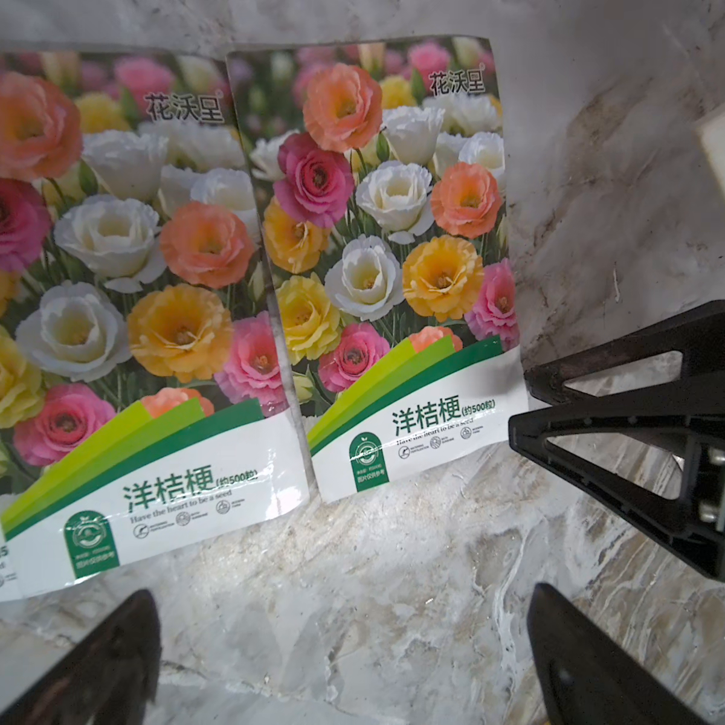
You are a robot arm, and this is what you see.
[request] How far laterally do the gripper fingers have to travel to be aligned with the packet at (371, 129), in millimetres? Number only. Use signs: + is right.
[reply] 10
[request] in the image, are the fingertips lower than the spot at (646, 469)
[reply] yes
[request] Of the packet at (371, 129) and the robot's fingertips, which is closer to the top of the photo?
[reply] the packet at (371, 129)
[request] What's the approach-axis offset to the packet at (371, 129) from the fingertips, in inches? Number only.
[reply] 5.3
